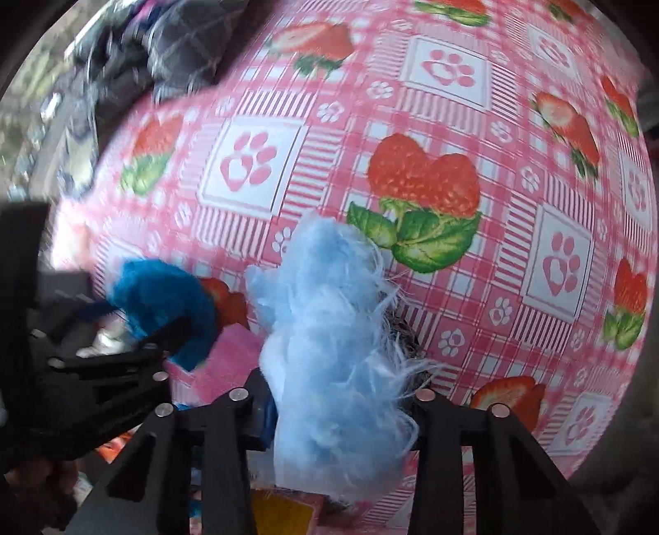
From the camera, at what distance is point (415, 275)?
0.148 m

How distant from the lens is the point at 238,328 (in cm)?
15.1

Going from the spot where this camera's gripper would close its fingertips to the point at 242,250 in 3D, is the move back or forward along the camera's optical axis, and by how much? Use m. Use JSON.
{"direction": "forward", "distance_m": 0.034}

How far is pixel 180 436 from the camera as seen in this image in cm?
5.9

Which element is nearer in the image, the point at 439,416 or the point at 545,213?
the point at 439,416

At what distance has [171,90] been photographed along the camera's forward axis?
0.509ft

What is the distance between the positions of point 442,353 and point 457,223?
0.083 m

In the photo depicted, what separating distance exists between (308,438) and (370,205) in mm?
128

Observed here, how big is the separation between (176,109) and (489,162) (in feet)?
0.884

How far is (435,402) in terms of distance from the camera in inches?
2.96

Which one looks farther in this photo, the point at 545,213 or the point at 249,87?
the point at 249,87

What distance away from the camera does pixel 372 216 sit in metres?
0.149

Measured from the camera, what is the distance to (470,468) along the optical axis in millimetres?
148

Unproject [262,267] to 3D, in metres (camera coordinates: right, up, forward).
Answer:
(-0.045, 0.009, 0.161)

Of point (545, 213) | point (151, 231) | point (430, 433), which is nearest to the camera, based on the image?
point (430, 433)

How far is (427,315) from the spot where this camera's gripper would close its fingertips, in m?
0.063

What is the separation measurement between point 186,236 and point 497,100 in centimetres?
26.5

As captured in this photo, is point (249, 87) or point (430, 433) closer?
point (430, 433)

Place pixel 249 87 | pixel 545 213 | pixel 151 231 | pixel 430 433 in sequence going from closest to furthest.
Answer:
pixel 430 433
pixel 545 213
pixel 249 87
pixel 151 231

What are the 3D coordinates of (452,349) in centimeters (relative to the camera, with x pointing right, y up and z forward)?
(7.8, -4.4, 14.7)

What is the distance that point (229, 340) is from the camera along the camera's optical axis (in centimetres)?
14.8

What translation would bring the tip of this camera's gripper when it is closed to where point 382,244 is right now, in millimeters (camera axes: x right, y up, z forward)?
(29, 59, 20)

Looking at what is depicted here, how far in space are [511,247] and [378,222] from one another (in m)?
0.092

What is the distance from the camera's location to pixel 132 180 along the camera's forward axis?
0.177 m

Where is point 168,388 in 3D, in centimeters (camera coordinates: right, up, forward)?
(-8.1, -5.3, 9.9)

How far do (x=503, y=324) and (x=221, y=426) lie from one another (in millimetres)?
168

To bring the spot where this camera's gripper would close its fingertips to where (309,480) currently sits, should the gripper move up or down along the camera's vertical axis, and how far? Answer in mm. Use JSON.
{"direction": "down", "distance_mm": 30}
